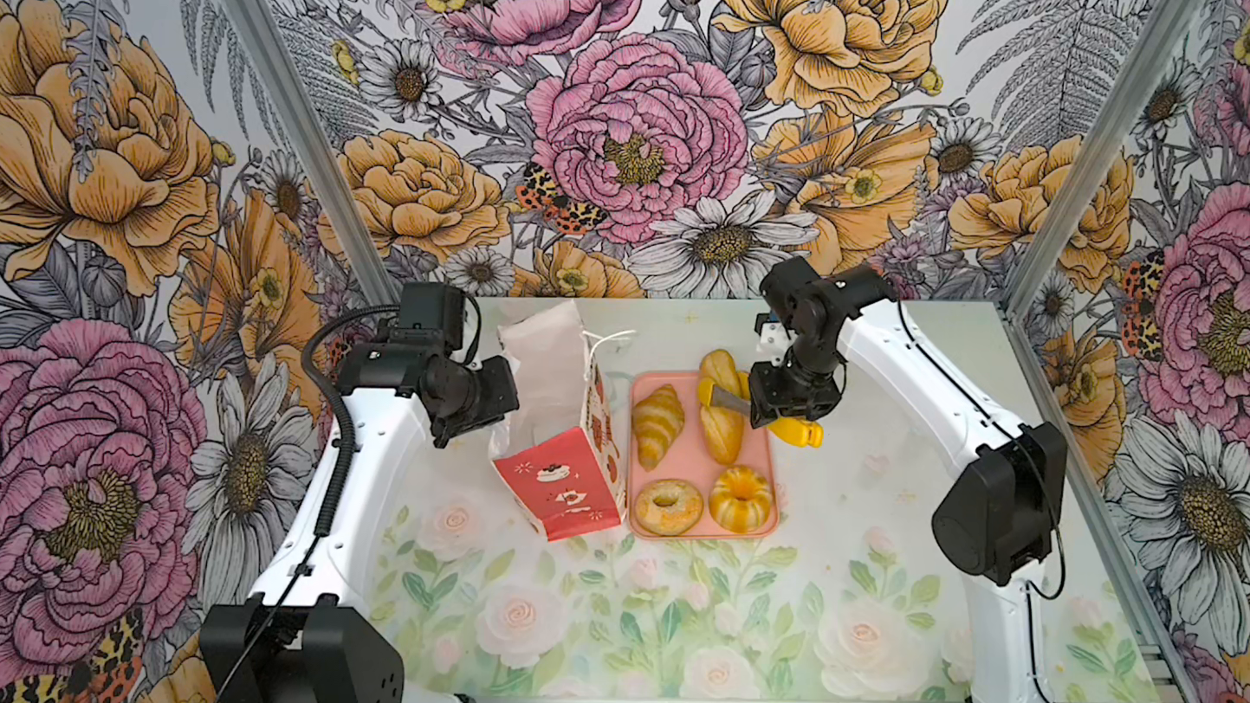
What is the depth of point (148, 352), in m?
0.70
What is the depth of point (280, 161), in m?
0.95
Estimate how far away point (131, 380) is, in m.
0.68
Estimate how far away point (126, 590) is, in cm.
67.6
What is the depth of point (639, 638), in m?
0.85
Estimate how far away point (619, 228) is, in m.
1.15
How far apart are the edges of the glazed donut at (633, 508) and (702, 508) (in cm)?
9.7
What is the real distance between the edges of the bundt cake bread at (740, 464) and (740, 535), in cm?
10.0
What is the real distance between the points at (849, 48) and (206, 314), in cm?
89.8
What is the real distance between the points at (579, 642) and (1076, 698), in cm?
62.2
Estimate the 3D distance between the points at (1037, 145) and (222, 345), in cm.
119.4
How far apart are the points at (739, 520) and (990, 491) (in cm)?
45.5
